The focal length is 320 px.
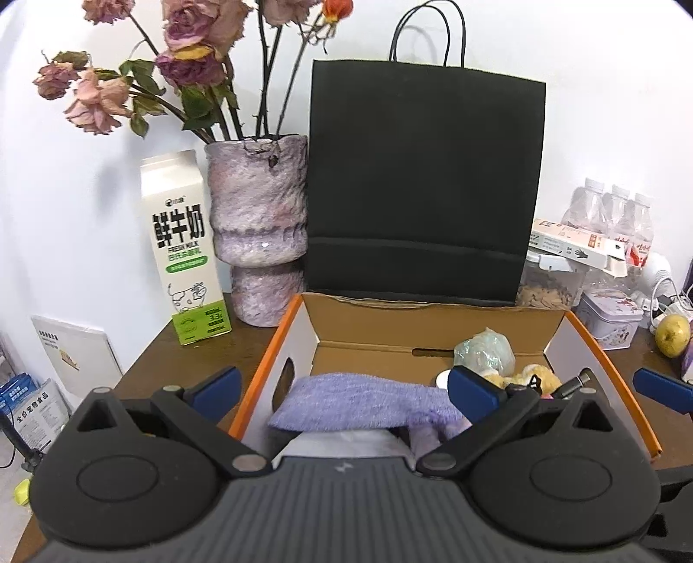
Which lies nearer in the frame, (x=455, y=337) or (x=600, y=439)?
(x=600, y=439)

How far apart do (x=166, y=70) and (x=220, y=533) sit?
30.8 centimetres

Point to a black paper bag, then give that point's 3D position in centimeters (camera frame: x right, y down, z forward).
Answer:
(425, 191), at (8.3, -10.1, 32.0)

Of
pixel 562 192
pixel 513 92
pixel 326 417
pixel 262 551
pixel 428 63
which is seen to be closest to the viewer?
pixel 262 551

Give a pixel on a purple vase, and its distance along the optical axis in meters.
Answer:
(260,230), 0.340 meters

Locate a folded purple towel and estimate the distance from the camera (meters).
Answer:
[360,403], 0.239 meters

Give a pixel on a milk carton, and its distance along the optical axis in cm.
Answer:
[184,251], 33.1 cm

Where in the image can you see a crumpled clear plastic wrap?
[485,351]

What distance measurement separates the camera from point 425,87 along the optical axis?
0.27 meters

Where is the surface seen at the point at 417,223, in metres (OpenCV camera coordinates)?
(0.077, -0.070, 0.336)

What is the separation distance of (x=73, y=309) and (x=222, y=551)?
0.89 meters

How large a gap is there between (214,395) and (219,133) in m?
0.33

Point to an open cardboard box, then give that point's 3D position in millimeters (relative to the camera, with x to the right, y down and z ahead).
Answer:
(303,329), at (-44, 44, 339)

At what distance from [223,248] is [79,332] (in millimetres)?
646

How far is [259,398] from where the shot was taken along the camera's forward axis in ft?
0.73

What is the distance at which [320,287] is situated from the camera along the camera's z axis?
380mm

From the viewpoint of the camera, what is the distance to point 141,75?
0.26 metres

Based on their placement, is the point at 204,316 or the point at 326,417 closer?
the point at 326,417

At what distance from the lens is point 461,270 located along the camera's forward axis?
35.0 cm

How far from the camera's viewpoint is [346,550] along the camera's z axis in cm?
3.7

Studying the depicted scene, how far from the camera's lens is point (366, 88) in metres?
0.28

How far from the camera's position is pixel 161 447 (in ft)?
0.19

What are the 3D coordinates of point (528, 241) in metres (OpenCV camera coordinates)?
(0.204, -0.053, 0.317)
